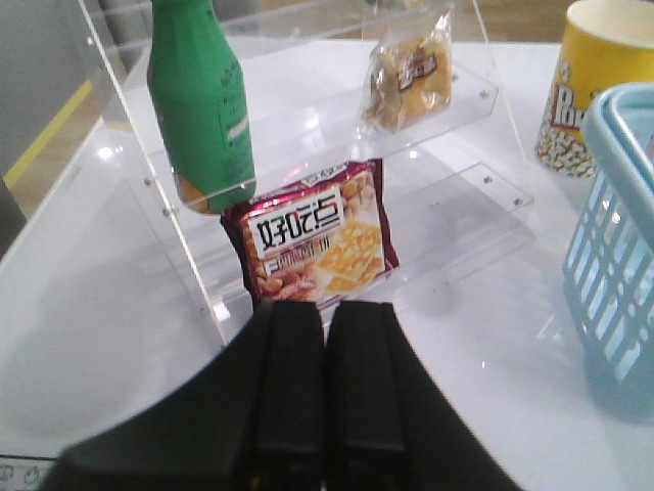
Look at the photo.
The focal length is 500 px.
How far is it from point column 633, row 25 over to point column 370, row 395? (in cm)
around 57.4 cm
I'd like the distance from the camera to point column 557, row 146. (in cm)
around 58.7 cm
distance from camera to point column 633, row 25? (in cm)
around 51.2 cm
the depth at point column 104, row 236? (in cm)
around 53.1 cm
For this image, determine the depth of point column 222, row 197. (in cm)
around 39.1 cm
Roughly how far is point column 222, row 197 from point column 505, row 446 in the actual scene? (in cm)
around 28.3 cm
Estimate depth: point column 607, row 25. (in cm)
around 50.7 cm
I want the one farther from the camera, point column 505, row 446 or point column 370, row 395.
point column 505, row 446
